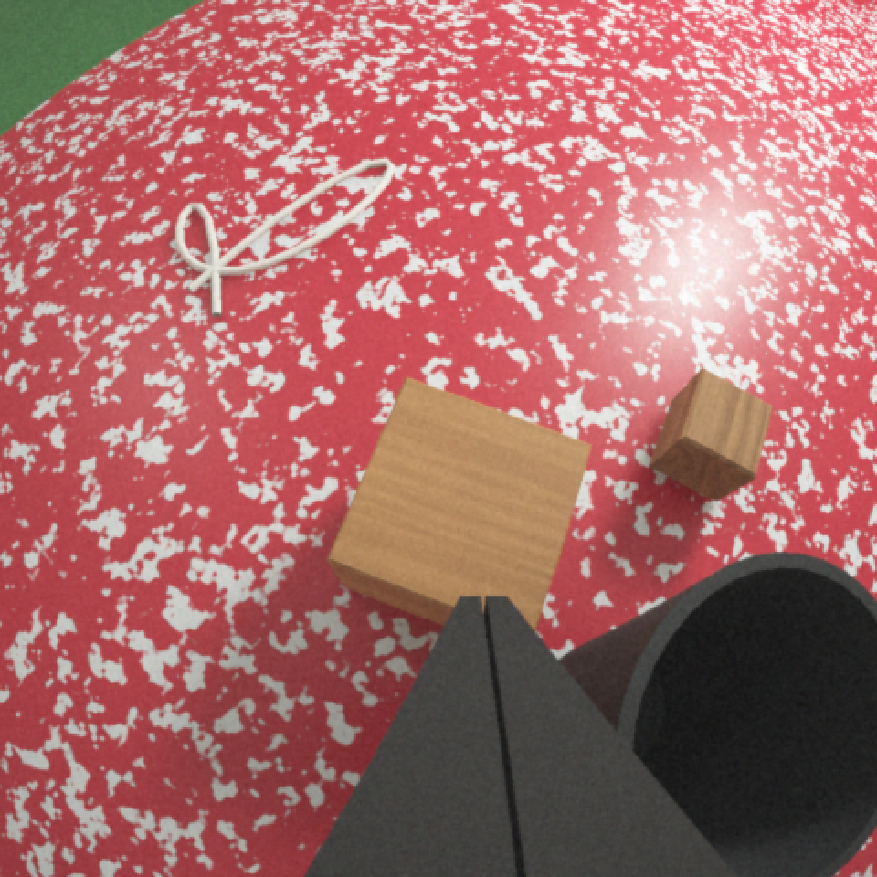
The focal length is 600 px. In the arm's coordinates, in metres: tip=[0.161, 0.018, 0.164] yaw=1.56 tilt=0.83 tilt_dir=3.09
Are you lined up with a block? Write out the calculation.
Block: pixel (459, 507)
Where the gripper would land, going straight down: (447, 633)
Gap right in the image ~ -0.001 m
Gap up in the image ~ 0.029 m
Image right, in the arm's axes = (cos(yaw), sin(yaw)) = (cos(1.56), sin(1.56)) = (0.011, 1.000)
Image up, in the arm's axes = (-sin(yaw), cos(yaw)) = (-1.000, 0.011)
Move = gap right * image right + gap up * image up = -0.001 * (0.011, 1.000) + 0.029 * (-1.000, 0.011) = (-0.029, -0.001) m
Goal = tip + move = (0.161, 0.018) + (-0.029, -0.001) = (0.132, 0.017) m
Distance to move = sqrt((-0.029)**2 + (-0.001)**2) = 0.029 m
Lined up (within 0.02 m)? 0.029 >= 0.02, so no
